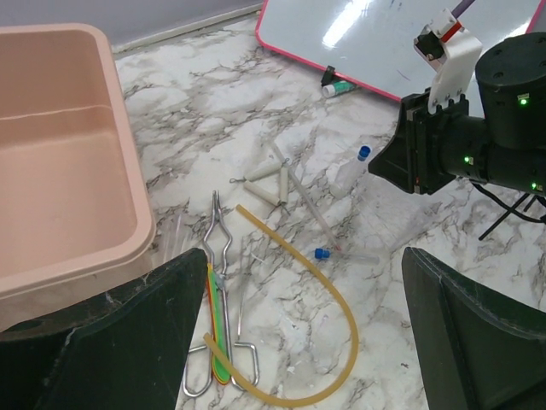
How far off is the amber rubber tube from the hand's fingertips? Roughly is fine. Say it as you would aloud. twenty-eight centimetres
Straight-line distance, gripper fingertips to the blue cap at (364, 151)? Roughly is fine. Say it as you would aloud. thirty-four centimetres
Horizontally speaking, is the pink plastic tub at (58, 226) right of the tool tip? no
how far ahead of the gripper tips is the pink plastic tub along its axis
Roughly is fine. Say it as you would aloud. eighteen centimetres
